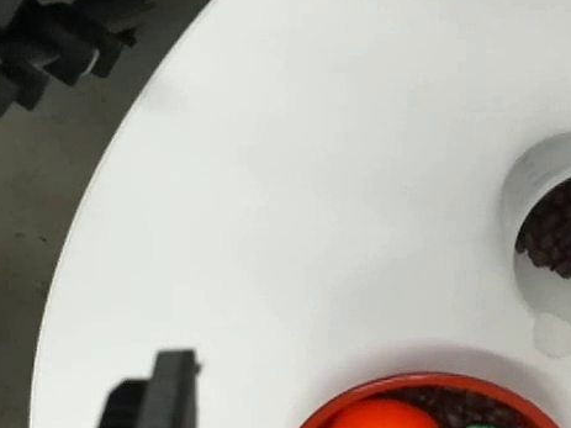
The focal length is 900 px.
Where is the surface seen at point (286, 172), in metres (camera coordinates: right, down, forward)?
(0.000, -0.022, 0.490)

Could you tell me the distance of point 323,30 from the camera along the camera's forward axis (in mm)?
462

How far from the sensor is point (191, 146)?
0.49 meters

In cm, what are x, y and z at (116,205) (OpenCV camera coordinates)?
(-9.5, -0.4, 50.5)

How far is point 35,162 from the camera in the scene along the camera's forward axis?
146.0cm

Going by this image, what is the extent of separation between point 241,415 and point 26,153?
1012 millimetres

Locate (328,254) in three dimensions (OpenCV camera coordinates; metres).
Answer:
(0.024, 0.023, 0.504)

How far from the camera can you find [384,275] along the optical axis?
0.51 m

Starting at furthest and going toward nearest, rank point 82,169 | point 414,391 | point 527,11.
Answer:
1. point 82,169
2. point 414,391
3. point 527,11

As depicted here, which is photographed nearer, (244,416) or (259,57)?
(259,57)

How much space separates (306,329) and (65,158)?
101.5 cm

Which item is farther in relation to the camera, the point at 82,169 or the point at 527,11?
the point at 82,169

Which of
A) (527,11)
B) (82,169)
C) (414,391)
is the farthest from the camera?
(82,169)

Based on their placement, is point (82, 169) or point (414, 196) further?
point (82, 169)

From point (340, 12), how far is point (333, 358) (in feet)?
0.64

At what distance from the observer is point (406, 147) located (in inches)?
18.85

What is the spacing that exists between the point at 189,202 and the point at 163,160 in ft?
0.09

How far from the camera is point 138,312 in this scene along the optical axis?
52.8cm

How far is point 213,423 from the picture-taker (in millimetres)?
550

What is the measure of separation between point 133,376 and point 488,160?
24.4cm

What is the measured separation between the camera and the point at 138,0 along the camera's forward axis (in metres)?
1.30

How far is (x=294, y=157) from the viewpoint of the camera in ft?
1.60

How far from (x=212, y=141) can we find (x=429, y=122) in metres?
0.11
